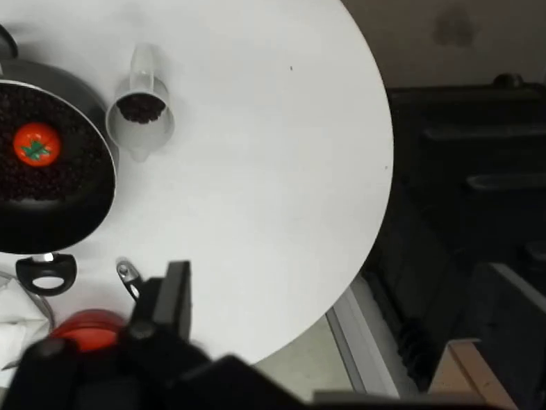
[request] Give me the width of the tomato, please. Answer in mm.
[reply] About 61 mm
[request] Tell me the distance from the viewpoint to the tomato. Answer in mm.
[reply] About 669 mm
